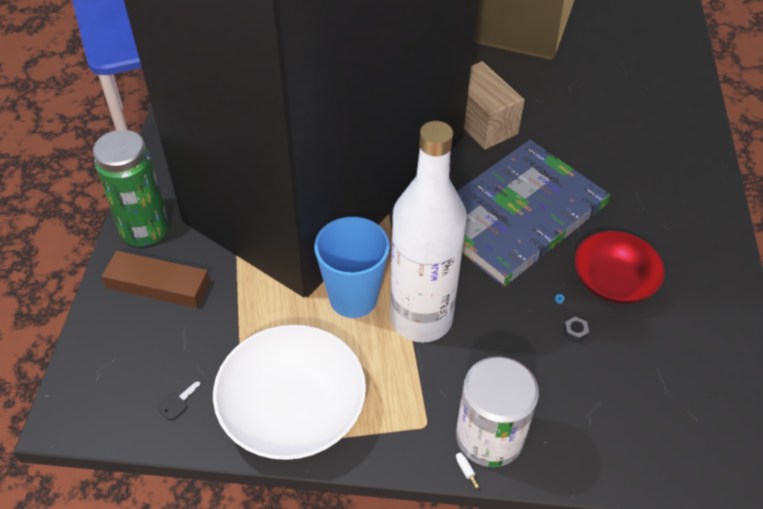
Prompt: The bottle near (427, 242) width in cm?
Response: Best guess: 7.2 cm.

Prompt: Given the book near (524, 210) and the bottle near (427, 242), return the one farther from the camera.
Response: The book is the farther one.

Prompt: What's the depth of the nut near (574, 335) in this frame in cm?
Response: I'd say 99.7 cm.

Prompt: Give me the depth of the plug near (466, 468). [cm]
Response: 89.6 cm from the camera.

